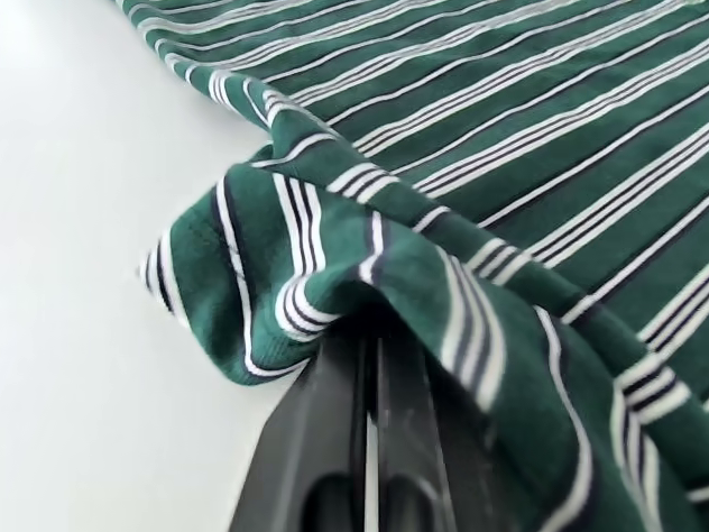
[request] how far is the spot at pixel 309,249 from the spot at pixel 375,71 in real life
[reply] ~118 millimetres
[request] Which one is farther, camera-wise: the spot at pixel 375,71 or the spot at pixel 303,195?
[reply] the spot at pixel 375,71
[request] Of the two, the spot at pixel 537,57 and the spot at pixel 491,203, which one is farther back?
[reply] the spot at pixel 537,57
